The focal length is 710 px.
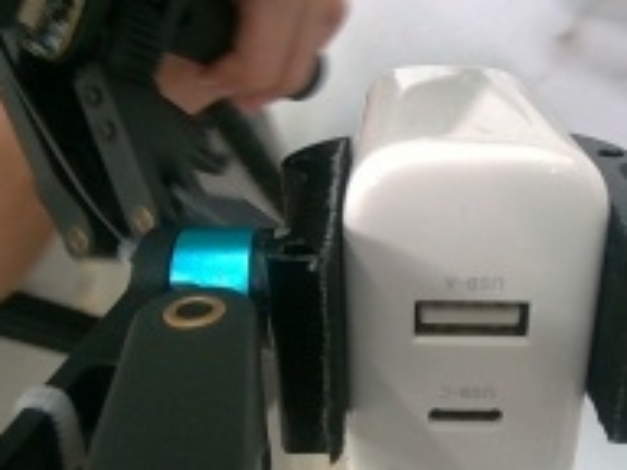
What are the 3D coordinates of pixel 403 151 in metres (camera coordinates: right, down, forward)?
(0.011, -0.010, 0.085)

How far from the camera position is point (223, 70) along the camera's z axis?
0.231 meters

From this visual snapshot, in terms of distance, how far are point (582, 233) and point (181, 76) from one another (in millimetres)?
171

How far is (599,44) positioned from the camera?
0.245m

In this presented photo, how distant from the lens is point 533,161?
0.082 m

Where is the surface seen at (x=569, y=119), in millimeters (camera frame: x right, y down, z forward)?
(91, -41, 243)

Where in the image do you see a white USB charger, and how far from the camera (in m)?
[462,285], 0.088 m

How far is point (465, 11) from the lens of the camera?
31.9cm

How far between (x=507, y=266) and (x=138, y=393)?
4.6 cm

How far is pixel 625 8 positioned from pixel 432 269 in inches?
7.44

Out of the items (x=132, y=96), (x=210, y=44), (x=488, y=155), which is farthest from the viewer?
(x=210, y=44)

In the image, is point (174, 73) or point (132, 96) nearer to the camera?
point (132, 96)

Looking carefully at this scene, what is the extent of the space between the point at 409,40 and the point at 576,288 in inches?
10.99

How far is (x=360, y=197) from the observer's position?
86 mm

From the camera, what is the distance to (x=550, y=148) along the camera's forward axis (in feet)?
0.272

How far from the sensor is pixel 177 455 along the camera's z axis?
0.058m

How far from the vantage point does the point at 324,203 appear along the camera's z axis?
0.096 metres
